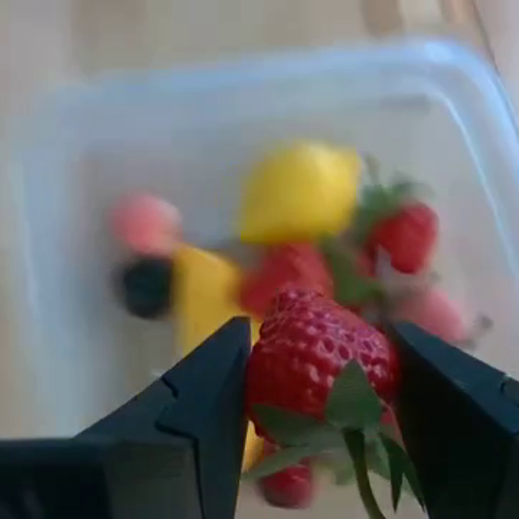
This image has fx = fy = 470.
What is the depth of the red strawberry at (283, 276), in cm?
17.8
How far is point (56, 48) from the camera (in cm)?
22.2
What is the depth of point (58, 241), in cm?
20.1
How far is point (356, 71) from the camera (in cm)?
24.4
